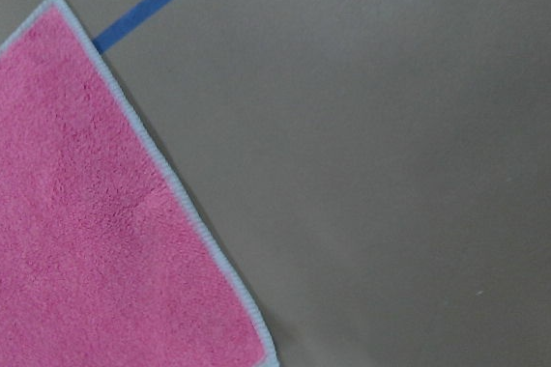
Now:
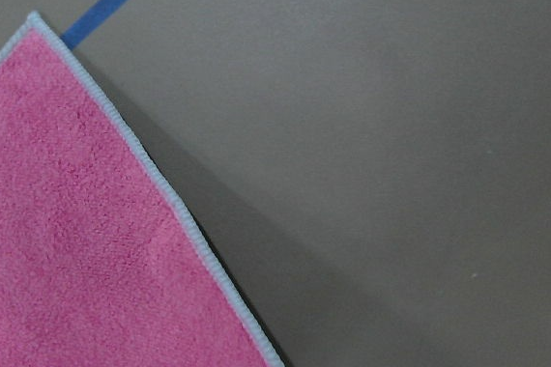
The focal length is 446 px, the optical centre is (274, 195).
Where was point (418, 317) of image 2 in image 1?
[444, 338]
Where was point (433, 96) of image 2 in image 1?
[496, 126]
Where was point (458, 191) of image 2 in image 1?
[505, 225]
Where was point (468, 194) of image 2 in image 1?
[515, 229]
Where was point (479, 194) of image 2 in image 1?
[527, 231]
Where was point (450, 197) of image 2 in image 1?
[497, 230]
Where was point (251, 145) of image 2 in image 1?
[307, 149]
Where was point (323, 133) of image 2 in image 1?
[378, 148]
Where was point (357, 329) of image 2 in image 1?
[383, 340]
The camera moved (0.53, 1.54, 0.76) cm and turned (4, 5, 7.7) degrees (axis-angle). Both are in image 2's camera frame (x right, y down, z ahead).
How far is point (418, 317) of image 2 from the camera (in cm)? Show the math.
Same point in image 1: (444, 338)
Lens distortion: small
With the camera's turn undone = (444, 338) rotated by (-4, -5, -7.7) degrees = (424, 346)
Shift in y = 346 - 317 = 29 px
Pixels from centre = 346 - 195 = 151 px
Depth = (focal length · move down - pixels from centre · move ahead) / shift = (446 · 1.54 - 151 · 0.76) / 29 = (686.84 - 114.76) / 29 = 572.08 / 29 = 19.7 cm
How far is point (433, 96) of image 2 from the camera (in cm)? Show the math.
Same point in image 1: (496, 126)
Lens distortion: small
With the camera's turn undone = (496, 126) rotated by (-4, -5, -7.7) degrees = (439, 134)
Shift in y = 134 - 96 = 38 px
Pixels from centre = 134 - 195 = -61 px
Depth = (focal length · move down - pixels from centre · move ahead) / shift = (446 · 1.54 - (-61) · 0.76) / 38 = (686.84 - (-46.36)) / 38 = 733.2 / 38 = 19.3 cm
